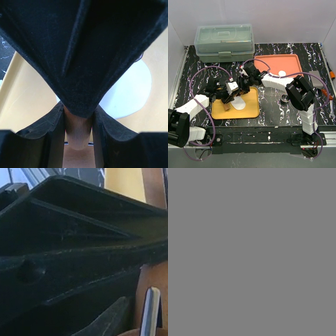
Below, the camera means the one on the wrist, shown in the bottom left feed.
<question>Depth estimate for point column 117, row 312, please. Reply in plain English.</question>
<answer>Point column 117, row 312 appears at a camera distance of 12.1 cm.</answer>
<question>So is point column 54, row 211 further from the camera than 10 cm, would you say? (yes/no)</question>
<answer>Yes.</answer>
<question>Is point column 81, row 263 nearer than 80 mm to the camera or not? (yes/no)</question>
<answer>No.</answer>
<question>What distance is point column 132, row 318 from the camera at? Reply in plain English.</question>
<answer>Point column 132, row 318 sits 13.2 cm from the camera.</answer>
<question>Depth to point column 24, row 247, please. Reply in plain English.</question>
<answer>The distance between the lens and point column 24, row 247 is 15.9 cm.</answer>
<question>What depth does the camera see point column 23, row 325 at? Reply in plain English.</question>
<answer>Seen from the camera, point column 23, row 325 lies at a depth of 16.7 cm.</answer>
